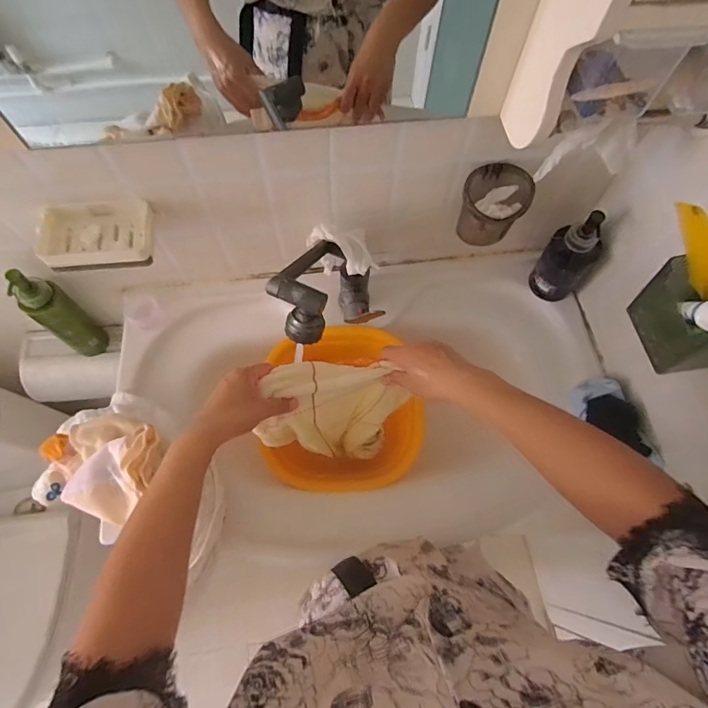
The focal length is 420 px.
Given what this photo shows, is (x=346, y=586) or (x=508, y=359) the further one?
(x=508, y=359)

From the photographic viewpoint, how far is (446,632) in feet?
1.078

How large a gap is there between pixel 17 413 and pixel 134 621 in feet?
2.670

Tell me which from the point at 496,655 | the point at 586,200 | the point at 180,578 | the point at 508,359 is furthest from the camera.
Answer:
the point at 508,359

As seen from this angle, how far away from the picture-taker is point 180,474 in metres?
0.390

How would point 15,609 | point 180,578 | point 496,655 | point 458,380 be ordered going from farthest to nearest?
point 15,609
point 458,380
point 180,578
point 496,655

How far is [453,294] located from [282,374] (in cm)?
46.6

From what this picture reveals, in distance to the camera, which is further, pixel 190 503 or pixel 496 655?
pixel 190 503

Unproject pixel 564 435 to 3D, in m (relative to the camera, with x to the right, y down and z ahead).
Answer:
(0.189, 0.072, 0.378)

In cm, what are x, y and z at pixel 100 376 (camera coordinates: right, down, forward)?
(-52.5, 4.5, 88.0)

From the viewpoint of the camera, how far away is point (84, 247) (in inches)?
21.88

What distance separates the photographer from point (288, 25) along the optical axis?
0.837 metres

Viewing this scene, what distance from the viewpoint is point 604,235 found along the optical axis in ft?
2.207

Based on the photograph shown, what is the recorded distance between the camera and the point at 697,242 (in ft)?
1.368

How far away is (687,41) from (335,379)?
452 millimetres

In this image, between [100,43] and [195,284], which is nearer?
[195,284]

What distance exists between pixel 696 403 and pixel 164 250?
800 millimetres

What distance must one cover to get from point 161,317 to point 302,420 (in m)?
0.370

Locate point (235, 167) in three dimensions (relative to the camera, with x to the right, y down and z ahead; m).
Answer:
(-0.153, -0.243, 0.543)

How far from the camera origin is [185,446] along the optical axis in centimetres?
40.1

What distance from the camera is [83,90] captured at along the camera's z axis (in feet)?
6.464

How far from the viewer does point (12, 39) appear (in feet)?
5.572

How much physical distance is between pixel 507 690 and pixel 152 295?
0.740 metres
